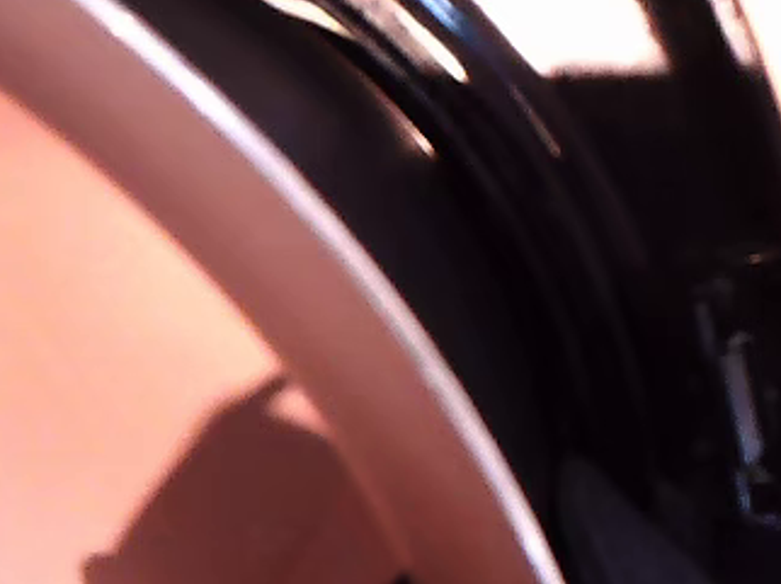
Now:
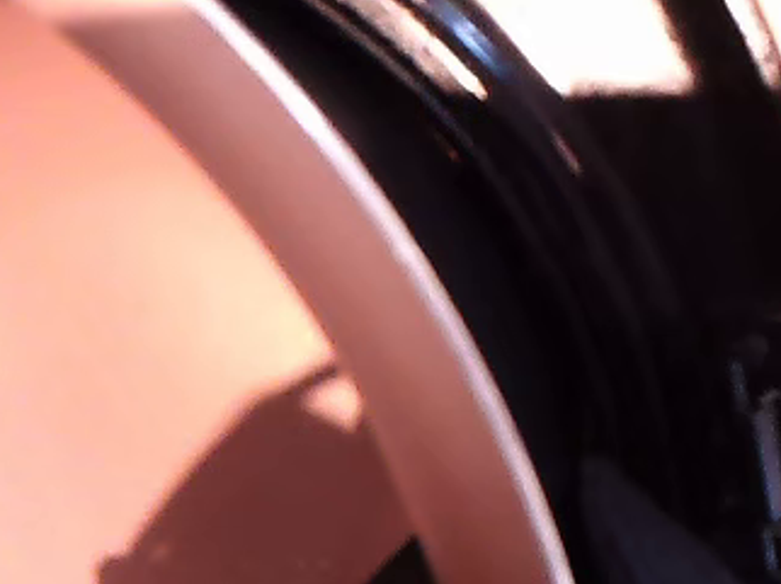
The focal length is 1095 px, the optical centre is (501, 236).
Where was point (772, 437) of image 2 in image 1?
[742, 381]
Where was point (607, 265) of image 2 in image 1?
[570, 216]
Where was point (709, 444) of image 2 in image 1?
[680, 392]
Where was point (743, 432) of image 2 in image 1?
[713, 378]
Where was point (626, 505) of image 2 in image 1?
on the gripper
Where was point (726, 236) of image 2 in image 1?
[689, 180]
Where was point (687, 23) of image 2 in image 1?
out of view
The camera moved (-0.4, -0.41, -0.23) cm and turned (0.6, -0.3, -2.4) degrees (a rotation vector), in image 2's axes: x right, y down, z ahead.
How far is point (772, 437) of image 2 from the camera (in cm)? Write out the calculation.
Match in image 1: (742, 381)
Lens distortion: small
Corrected for the turn = (742, 381) rotated by (-0.6, 0.3, 2.4) degrees = (742, 403)
Disparity in y = 403 - 437 = -34 px
Pixels from centre = 403 - 236 = 167 px
Depth = (focal length * move down - pixels from centre * move ahead) / disparity = (1095 * (-0.41) - 167 * (-0.23)) / (-34) = (-448.95 - (-38.41)) / (-34) = -410.54 / (-34) = 12.1 cm
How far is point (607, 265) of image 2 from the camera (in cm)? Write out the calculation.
Match in image 1: (570, 216)
Lens distortion: small
Corrected for the turn = (570, 216) rotated by (-0.6, 0.3, 2.4) degrees = (576, 230)
Disparity in y = 230 - 265 = -35 px
Pixels from centre = 230 - 236 = -6 px
Depth = (focal length * move down - pixels from centre * move ahead) / disparity = (1095 * (-0.41) - (-6) * (-0.23)) / (-35) = (-448.95 - 1.38) / (-35) = -450.33 / (-35) = 12.9 cm
